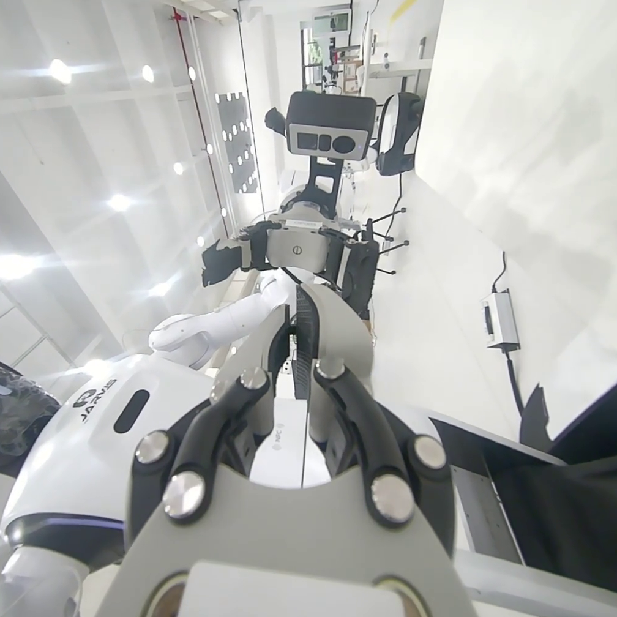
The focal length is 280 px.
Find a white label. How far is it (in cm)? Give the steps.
Location: (231, 605)
Edges: (182, 604), (401, 604)
Apparent span = 401 - 182 = 219 px
Actual span ≈ 3.6 cm
Distance from the camera = focal length · actual span / apparent span = 280 · 3.6 / 219 = 4.6 cm
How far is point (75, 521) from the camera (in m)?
0.338
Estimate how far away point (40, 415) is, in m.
0.493
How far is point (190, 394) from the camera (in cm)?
44.9
